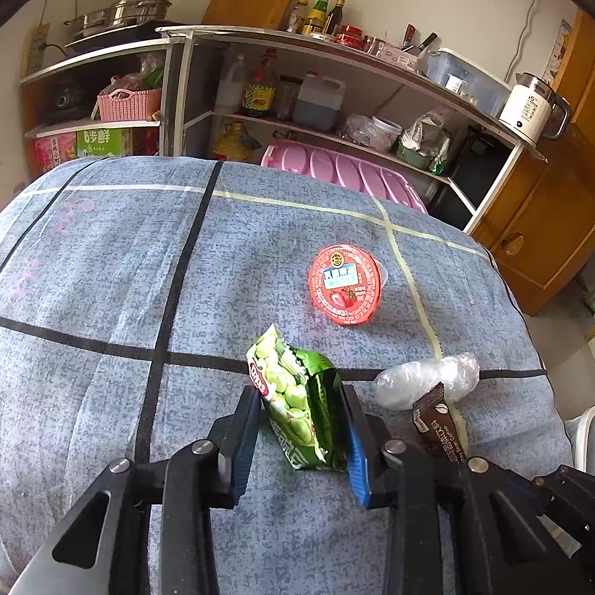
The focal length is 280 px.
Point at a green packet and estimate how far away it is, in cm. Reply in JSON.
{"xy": [299, 385], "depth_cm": 9.9}
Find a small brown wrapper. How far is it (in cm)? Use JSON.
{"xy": [434, 424], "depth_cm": 12.6}
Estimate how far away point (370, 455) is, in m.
0.075
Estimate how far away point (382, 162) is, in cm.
96.7
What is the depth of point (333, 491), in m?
0.109
